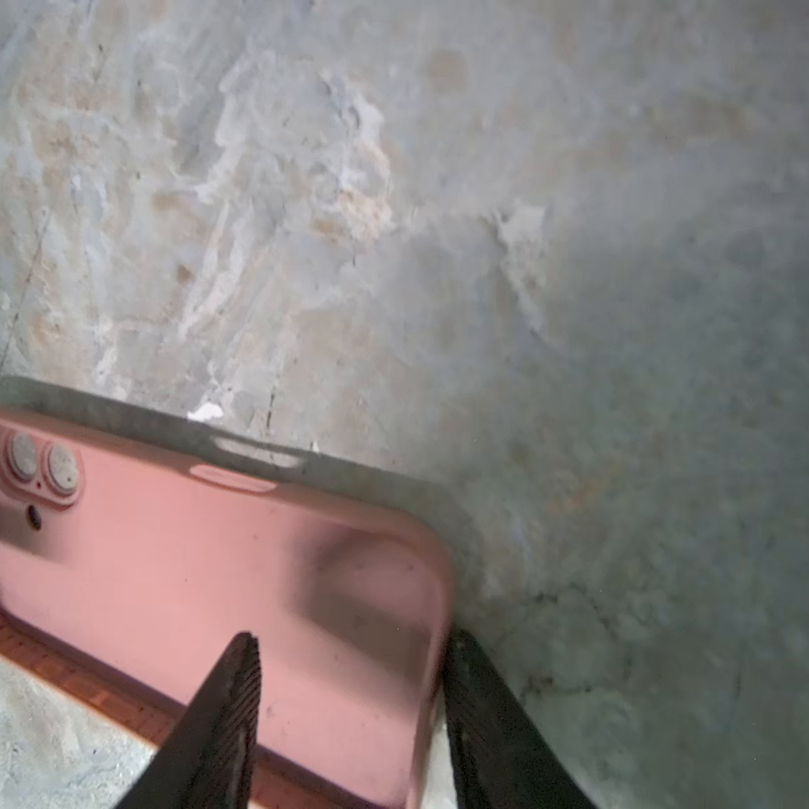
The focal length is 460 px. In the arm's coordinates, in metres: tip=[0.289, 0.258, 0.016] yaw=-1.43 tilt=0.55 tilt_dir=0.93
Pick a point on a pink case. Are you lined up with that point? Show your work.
Pink case: at (116, 577)
Going straight down, the gripper lands at: (356, 638)
Gap right in the picture ≈ -0.073 m
Gap up in the picture ≈ 0.000 m
Picture right, in the arm's axes = (cos(yaw), sin(yaw)) = (cos(-1.43), sin(-1.43)) = (0.140, -0.990)
Picture up, in the arm's axes = (-sin(yaw), cos(yaw)) = (0.990, 0.140)
Move = gap right × picture right + gap up × picture up = -0.073 × (0.140, -0.990) + 0.000 × (0.990, 0.140) = (-0.010, 0.072) m
Goal = tip + move = (0.289, 0.258) + (-0.010, 0.072) = (0.279, 0.330) m
Length of the move = √((-0.010)² + 0.072²) = 0.073 m
Lined up (within 0.02 m)? 0.073 ≥ 0.02, so no
